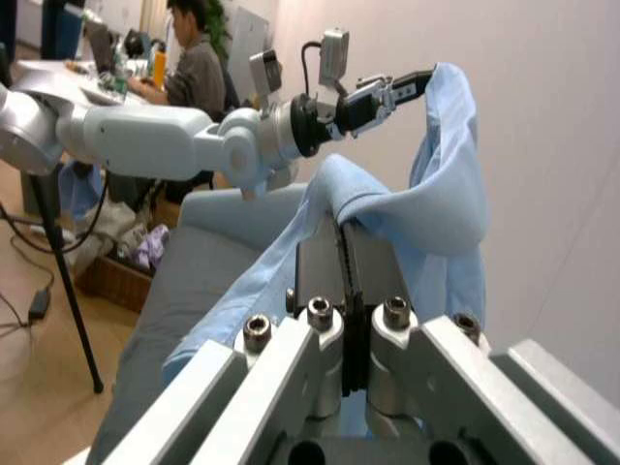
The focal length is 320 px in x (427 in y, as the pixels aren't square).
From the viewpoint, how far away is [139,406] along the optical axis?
76.3 centimetres

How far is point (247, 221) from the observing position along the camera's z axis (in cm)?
167.0

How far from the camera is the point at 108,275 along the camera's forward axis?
5.155ft

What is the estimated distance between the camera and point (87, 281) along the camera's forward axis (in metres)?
1.586

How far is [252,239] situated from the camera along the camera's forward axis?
169.2cm

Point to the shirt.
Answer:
(387, 203)
